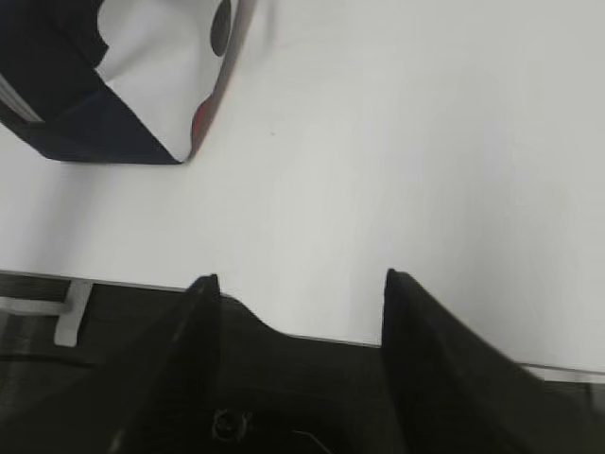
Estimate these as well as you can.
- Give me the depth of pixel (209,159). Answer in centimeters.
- 41.8 cm
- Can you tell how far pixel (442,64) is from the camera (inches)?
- 16.2 in
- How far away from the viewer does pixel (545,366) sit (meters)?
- 0.308 m
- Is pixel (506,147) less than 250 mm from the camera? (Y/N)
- N
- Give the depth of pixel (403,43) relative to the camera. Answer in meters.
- 0.429 m
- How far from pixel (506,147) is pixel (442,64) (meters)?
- 0.097 m
